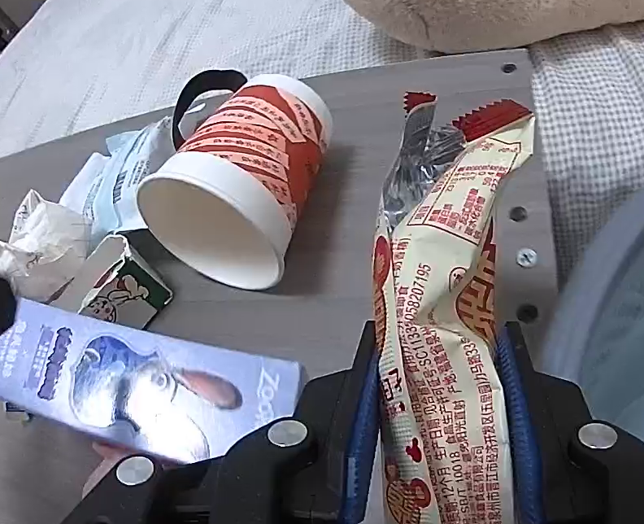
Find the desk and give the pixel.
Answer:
[316,232]

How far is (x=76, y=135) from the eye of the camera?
37.9 centimetres

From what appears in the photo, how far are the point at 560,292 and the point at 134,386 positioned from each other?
158mm

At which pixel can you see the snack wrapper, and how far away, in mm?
(450, 363), 93 mm

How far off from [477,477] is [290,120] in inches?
6.47

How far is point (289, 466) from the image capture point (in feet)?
0.250

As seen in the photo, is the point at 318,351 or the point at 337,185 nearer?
the point at 318,351

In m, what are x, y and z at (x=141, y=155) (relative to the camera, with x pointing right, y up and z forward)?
(-0.102, 0.056, 0.260)

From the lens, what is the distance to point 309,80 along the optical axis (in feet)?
0.967

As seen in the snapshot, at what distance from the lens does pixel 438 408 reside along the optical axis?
3.61 inches

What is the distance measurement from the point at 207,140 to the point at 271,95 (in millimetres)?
39

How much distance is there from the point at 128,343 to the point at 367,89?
187 mm

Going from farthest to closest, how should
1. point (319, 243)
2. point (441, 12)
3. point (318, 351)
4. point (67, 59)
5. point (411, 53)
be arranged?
point (67, 59)
point (411, 53)
point (441, 12)
point (319, 243)
point (318, 351)

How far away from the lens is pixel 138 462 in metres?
0.076

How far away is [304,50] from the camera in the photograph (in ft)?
1.618

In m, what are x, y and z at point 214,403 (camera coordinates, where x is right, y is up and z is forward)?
(-0.038, -0.048, 0.163)

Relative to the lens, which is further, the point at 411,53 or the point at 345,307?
the point at 411,53

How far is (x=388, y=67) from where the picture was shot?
0.907 feet

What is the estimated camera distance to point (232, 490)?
6.9 cm
